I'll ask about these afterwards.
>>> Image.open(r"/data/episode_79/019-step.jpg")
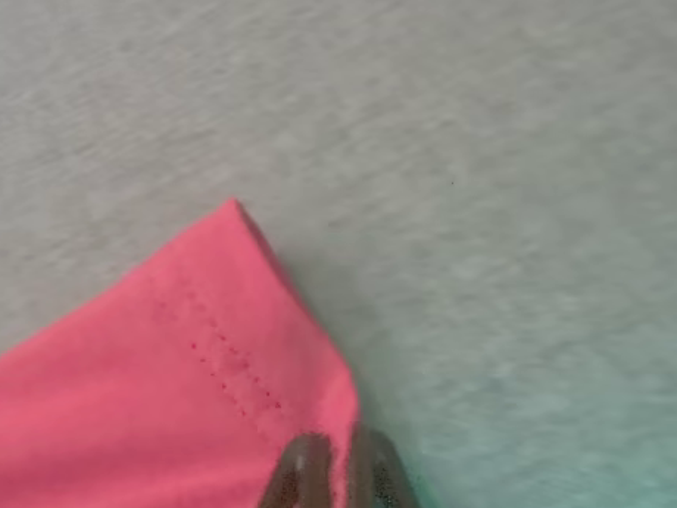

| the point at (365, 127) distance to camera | 12.6 centimeters |
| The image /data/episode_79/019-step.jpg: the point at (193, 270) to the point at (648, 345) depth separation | 2.0 centimeters |
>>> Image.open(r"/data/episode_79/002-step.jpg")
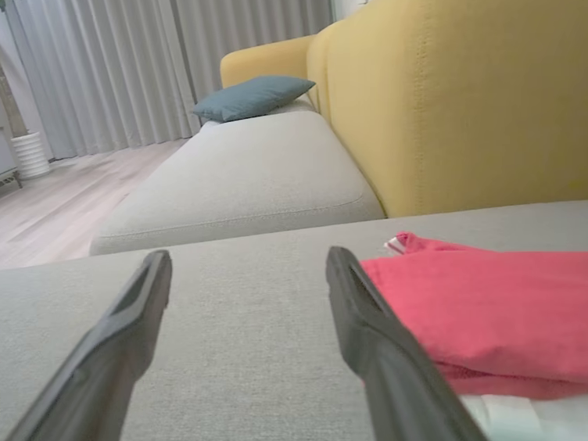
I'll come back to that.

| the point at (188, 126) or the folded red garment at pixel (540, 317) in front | the folded red garment at pixel (540, 317) |
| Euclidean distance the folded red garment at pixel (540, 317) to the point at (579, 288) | 4.5 centimeters |
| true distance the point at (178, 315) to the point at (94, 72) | 406.0 centimeters |
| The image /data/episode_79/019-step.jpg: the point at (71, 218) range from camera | 13.3 centimeters |
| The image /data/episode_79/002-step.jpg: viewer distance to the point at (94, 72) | 359.1 centimeters |
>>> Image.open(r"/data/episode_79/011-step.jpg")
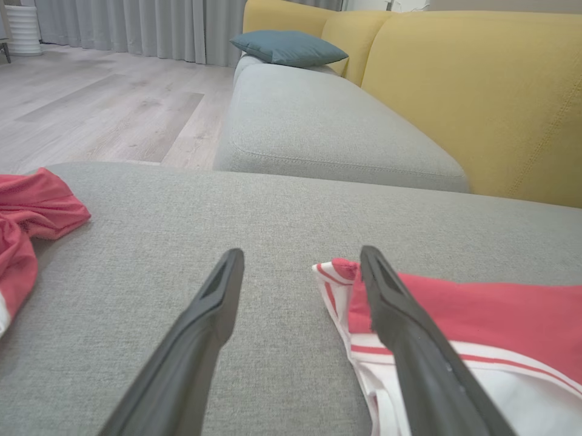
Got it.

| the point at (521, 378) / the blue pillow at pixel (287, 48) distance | 164.2 centimeters |
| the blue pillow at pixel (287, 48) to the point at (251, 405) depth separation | 134.3 centimeters |
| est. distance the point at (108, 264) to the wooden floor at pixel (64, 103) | 188.9 centimeters |
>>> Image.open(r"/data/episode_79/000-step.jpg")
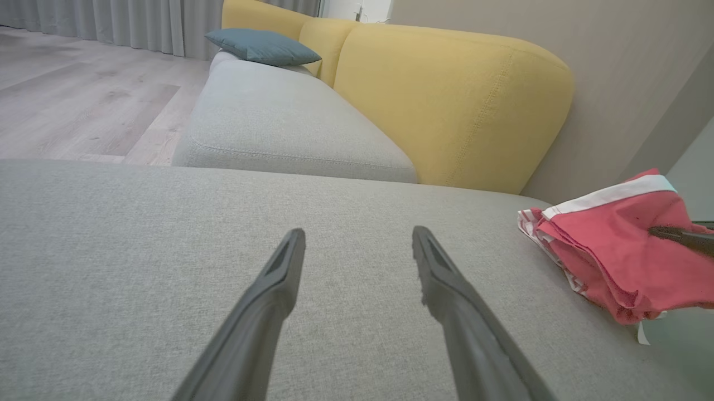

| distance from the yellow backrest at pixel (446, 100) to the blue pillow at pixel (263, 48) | 116.7 centimeters |
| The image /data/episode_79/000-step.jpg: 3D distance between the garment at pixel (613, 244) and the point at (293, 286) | 37.5 centimeters |
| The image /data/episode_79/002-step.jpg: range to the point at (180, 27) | 350.8 centimeters |
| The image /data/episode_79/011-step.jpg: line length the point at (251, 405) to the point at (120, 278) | 13.1 centimeters |
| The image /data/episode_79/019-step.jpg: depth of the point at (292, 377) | 10.3 centimeters |
